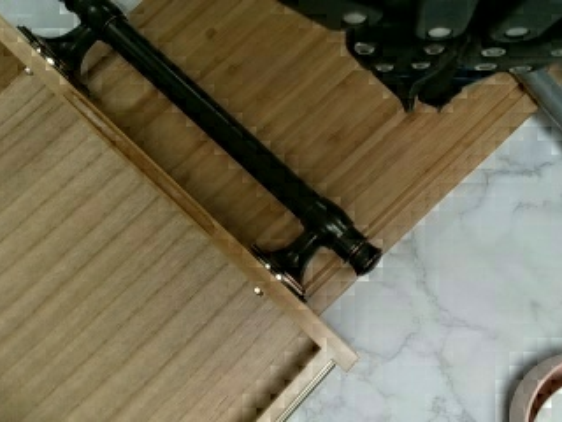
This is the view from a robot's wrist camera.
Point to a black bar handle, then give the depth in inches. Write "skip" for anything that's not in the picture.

(223, 139), 15.2 inches

